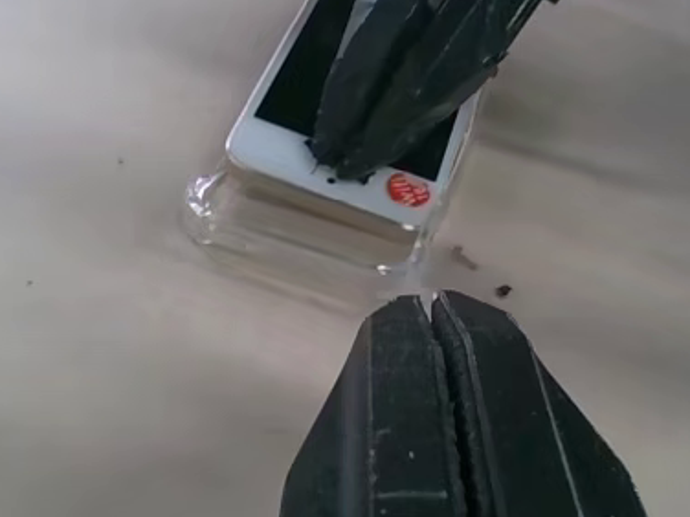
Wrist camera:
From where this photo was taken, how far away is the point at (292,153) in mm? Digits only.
166
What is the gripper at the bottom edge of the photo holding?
It doesn't appear to be holding anything; its jaws are closed together.
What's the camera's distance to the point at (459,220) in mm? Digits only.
171
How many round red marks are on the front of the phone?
There is one round red mark.
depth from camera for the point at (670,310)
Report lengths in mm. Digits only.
161
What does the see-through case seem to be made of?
Clear plastic
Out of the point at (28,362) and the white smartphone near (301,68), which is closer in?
point at (28,362)
